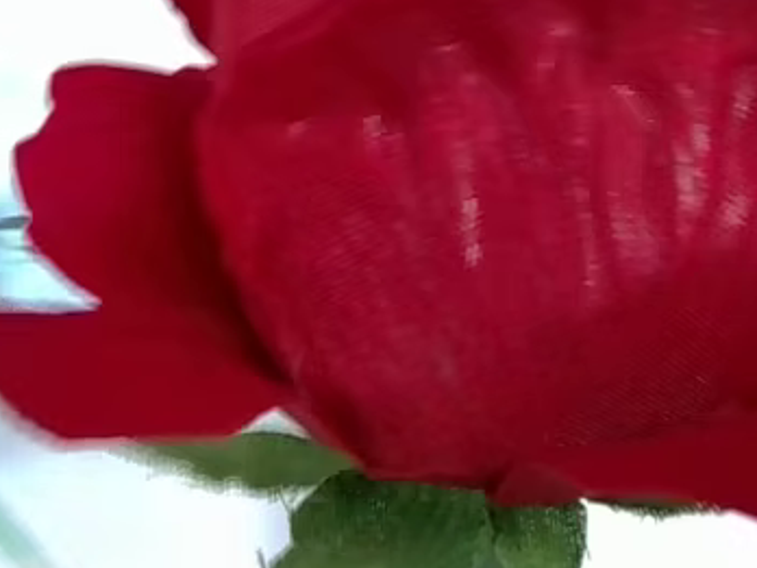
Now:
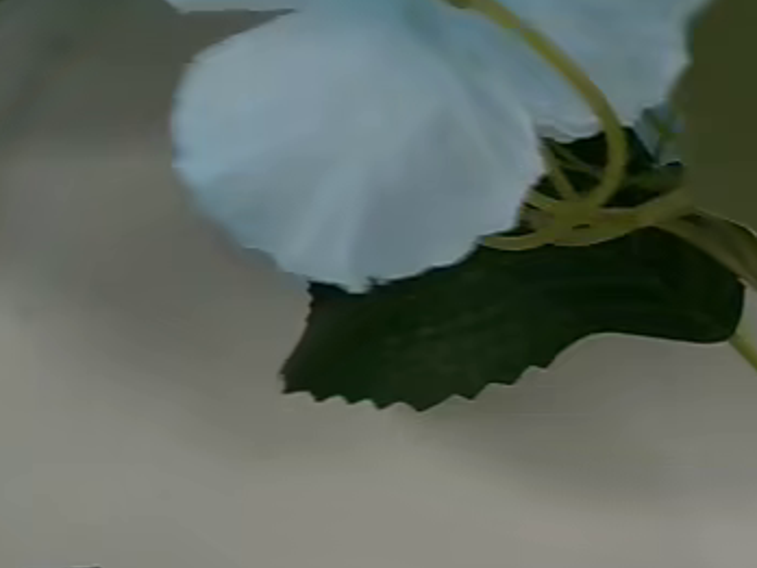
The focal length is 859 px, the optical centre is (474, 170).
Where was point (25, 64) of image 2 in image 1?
out of view
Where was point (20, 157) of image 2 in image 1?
out of view
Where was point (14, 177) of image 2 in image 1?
out of view
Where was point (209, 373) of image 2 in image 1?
out of view
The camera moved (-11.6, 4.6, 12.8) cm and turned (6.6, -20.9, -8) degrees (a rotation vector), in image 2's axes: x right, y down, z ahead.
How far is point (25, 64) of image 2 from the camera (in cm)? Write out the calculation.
Match in image 1: out of view, so can't triangulate
Depth ≈ 21.7 cm
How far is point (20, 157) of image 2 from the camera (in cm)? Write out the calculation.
Match in image 1: out of view, so can't triangulate
Depth ≈ 21.3 cm
